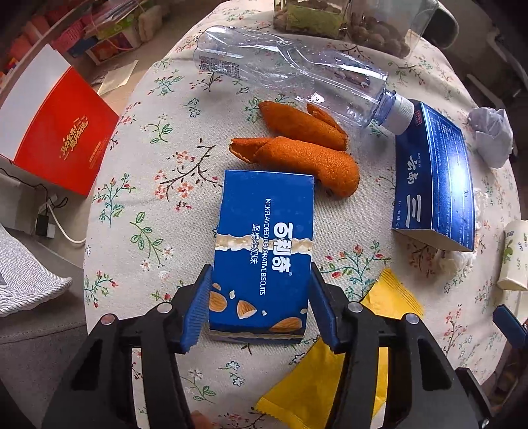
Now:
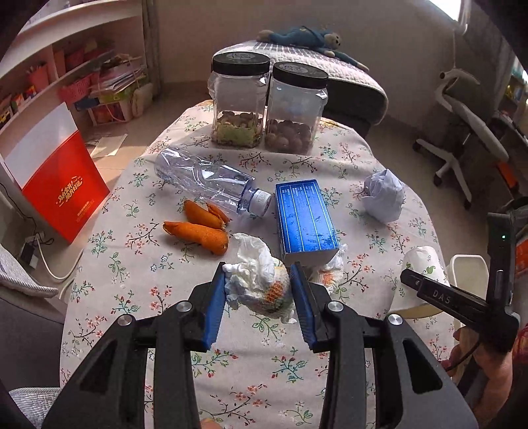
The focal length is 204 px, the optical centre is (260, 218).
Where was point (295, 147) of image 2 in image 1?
[394, 49]
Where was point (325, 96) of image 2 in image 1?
out of view
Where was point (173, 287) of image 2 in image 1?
hidden
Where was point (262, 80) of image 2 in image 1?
out of view
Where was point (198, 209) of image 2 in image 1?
[295, 113]
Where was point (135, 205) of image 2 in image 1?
[163, 122]
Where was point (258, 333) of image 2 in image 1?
hidden
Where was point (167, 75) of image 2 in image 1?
out of view
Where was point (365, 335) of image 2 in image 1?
on the gripper
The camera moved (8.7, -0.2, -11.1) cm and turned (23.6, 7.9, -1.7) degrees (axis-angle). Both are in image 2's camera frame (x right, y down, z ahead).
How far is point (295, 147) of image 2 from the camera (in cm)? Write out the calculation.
Same point in image 1: (394, 49)
Lens distortion: too large to triangulate
Depth ≈ 35.5 cm
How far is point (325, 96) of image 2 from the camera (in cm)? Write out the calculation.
Same point in image 1: out of view, so can't triangulate
Depth ≈ 27.6 cm
